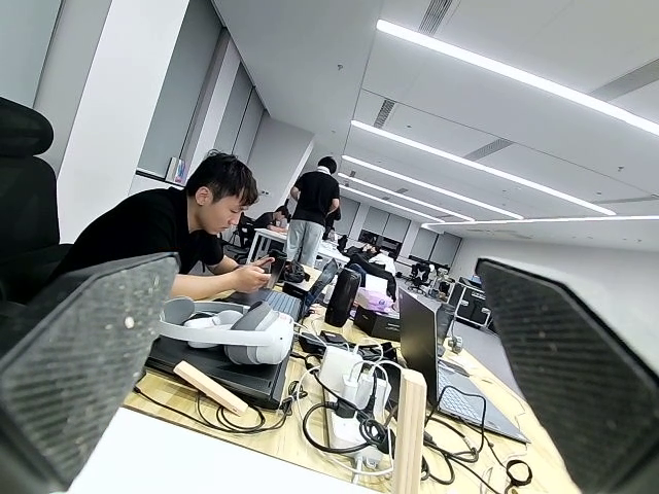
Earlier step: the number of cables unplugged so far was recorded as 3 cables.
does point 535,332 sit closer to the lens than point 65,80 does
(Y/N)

Y.

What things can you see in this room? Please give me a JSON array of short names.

["people", "table", "white VR headset", "laptops", "power strip", "cables", "black office chair", "ceiling lights", "wooden sticks"]

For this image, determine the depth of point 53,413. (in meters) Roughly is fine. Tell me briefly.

Maybe 0.05m.

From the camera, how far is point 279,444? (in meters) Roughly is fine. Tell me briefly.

Roughly 0.47m.

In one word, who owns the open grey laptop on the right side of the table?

Unknown

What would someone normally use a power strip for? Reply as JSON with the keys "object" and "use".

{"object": "power strip", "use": "plugging several electrical devices into one outlet"}

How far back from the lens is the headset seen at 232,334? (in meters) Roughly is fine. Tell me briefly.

Its depth is about 0.57m.

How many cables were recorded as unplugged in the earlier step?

The earlier step recorded 3 cables as unplugged.

